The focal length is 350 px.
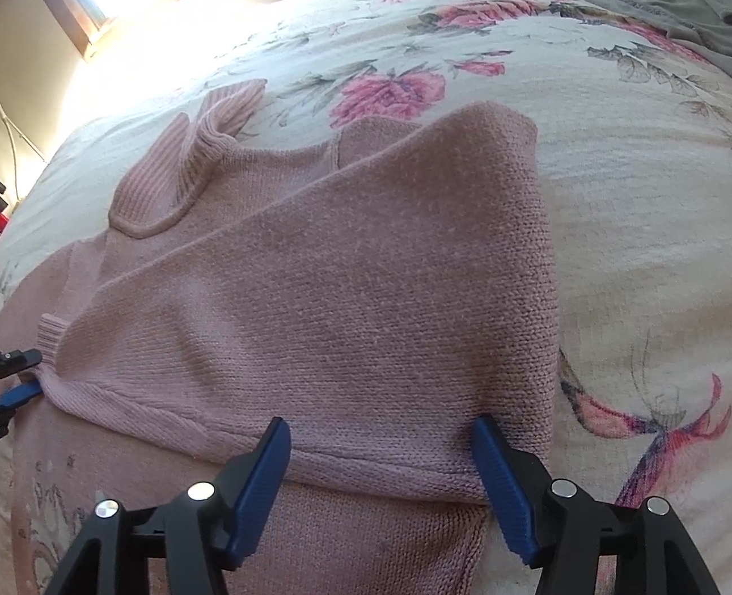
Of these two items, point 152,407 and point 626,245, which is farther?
point 152,407

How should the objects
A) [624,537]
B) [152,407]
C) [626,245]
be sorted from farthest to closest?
[152,407] → [626,245] → [624,537]

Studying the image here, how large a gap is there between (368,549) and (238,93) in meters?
0.317

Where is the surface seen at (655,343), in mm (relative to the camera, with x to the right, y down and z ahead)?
(110, 14, 98)

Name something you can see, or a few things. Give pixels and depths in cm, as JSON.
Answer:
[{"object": "pink sweater", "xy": [322, 313], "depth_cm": 14.3}, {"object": "floral bed", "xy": [663, 240], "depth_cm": 10.6}]

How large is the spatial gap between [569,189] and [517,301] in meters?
0.071

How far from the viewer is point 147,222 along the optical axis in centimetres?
25.0

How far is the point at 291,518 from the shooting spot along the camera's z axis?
12.0 cm

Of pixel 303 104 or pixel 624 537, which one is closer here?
pixel 624 537

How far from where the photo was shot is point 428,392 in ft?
0.383

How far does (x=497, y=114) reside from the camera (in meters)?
0.113

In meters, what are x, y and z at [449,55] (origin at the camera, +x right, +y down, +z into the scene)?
(0.060, -0.184, 0.210)

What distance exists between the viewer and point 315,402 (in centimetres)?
13.4

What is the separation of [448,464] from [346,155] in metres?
0.146

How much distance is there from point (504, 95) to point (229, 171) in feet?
0.567

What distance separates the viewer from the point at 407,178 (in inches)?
5.21

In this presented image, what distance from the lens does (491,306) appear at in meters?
0.108

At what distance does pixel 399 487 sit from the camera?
108 mm
